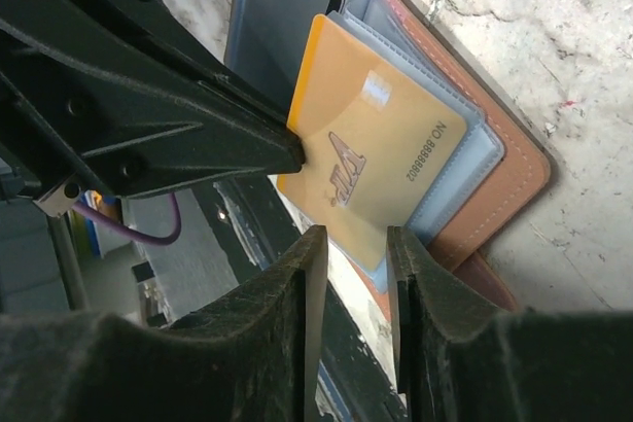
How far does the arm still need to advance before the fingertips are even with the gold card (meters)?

0.015 m

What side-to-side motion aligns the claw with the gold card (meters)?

Right: 0.007 m

